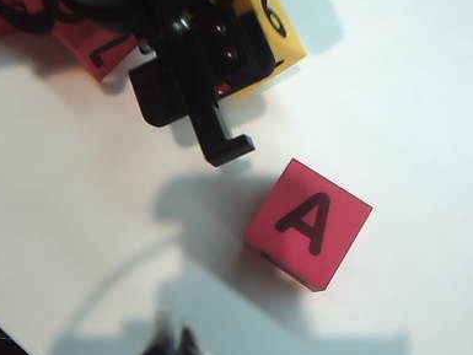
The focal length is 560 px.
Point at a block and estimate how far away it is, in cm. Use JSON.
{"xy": [307, 225], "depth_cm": 29.5}
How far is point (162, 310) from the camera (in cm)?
33.2
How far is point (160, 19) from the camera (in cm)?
20.4
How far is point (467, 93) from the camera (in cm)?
36.6
